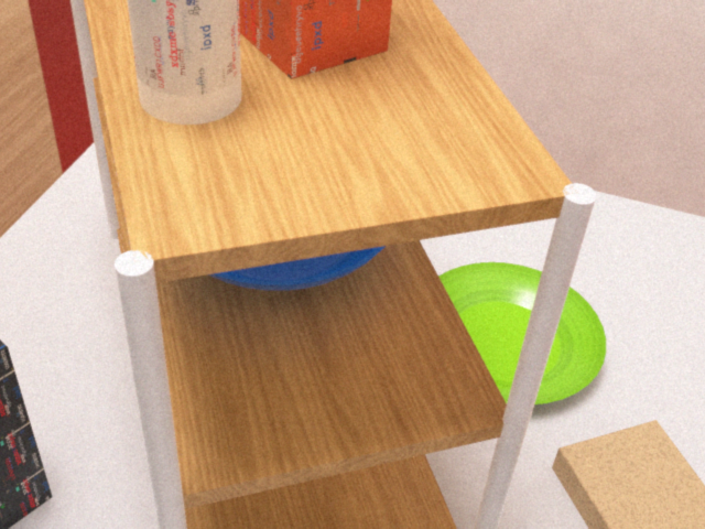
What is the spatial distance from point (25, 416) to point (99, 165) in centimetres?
27.6

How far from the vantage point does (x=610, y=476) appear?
0.643 meters

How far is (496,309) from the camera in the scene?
79.2 cm

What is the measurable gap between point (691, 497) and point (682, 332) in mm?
194

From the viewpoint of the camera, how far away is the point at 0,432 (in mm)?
564

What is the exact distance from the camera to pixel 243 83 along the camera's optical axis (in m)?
0.439

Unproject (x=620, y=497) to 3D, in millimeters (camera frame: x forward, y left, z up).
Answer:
(631, -186, -162)

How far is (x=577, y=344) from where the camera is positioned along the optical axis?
29.82 inches

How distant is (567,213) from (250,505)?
344 millimetres

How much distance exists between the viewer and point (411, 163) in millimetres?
398

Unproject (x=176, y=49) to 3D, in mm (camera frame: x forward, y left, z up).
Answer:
(385, 74, 91)

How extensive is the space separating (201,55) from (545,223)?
1.849 feet

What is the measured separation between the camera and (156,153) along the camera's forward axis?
0.393 metres

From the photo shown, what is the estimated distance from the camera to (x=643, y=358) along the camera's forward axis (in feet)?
2.506

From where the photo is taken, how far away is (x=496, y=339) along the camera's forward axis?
0.765 meters

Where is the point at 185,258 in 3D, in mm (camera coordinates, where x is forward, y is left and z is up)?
(348, 64, 2)

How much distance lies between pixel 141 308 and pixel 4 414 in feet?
0.850

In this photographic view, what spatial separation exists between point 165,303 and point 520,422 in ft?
0.718
